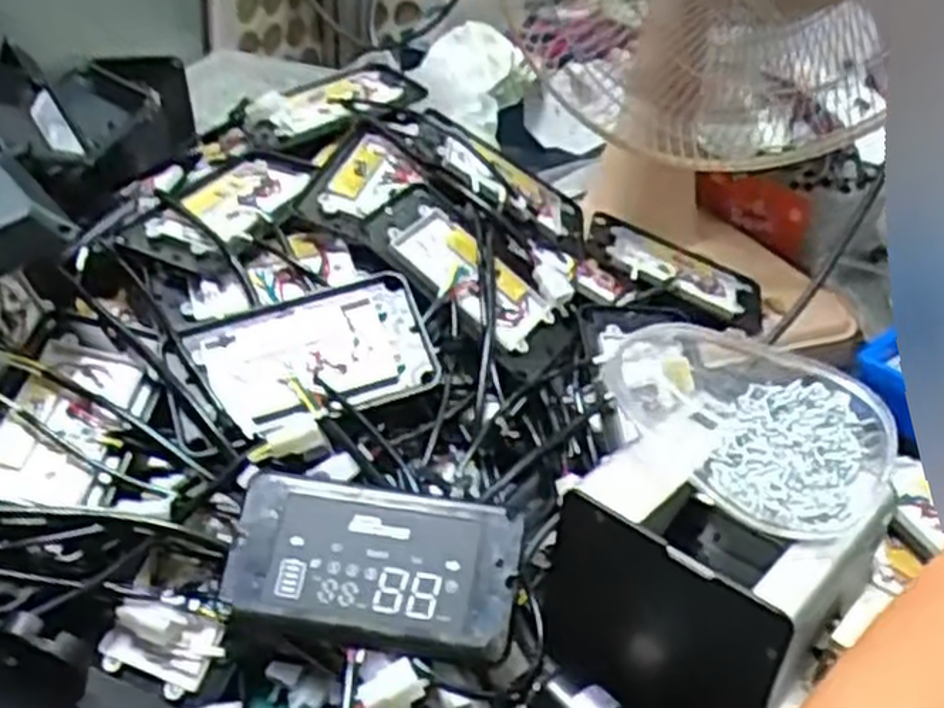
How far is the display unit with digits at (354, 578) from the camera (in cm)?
52.3
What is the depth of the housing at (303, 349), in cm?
60.2
